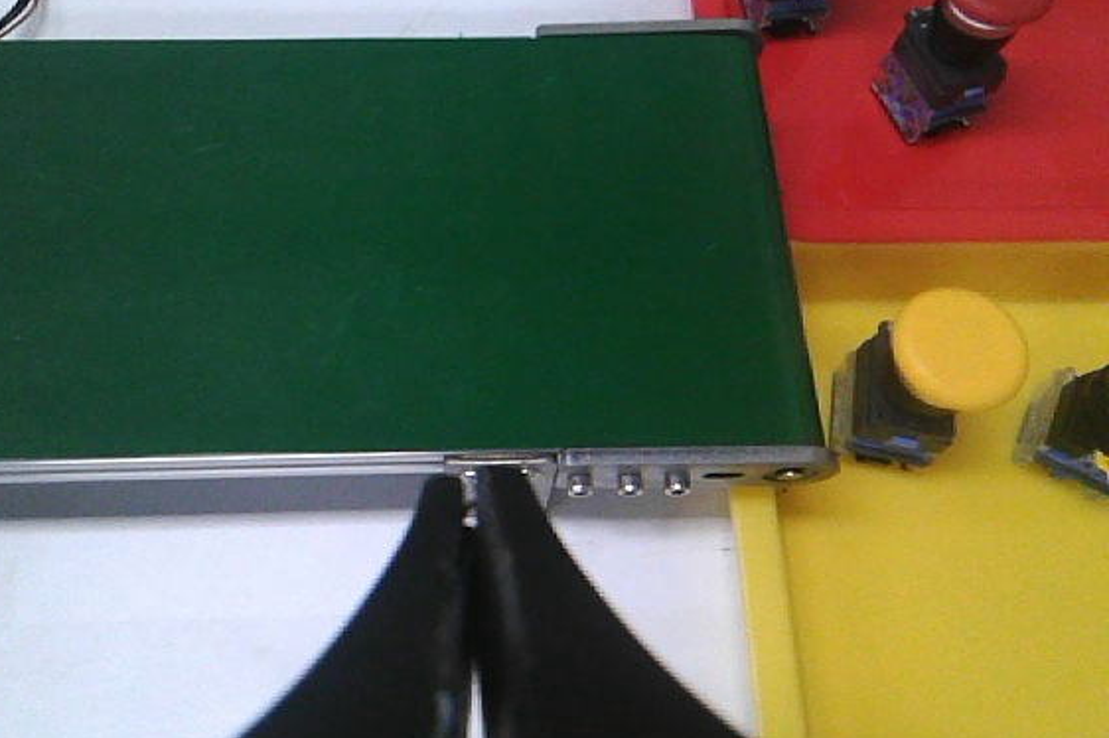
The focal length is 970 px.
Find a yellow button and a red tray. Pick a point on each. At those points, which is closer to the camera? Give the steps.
Yellow button: pixel (958, 344), depth ≈ 28.1 cm
Red tray: pixel (1023, 176), depth ≈ 38.9 cm
Compare the depths: 28.1 < 38.9
Closer to the camera: yellow button
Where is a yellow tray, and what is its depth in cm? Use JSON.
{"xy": [932, 640], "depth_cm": 31.7}
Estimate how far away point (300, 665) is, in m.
0.317
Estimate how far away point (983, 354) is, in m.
0.280
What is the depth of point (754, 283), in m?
0.300
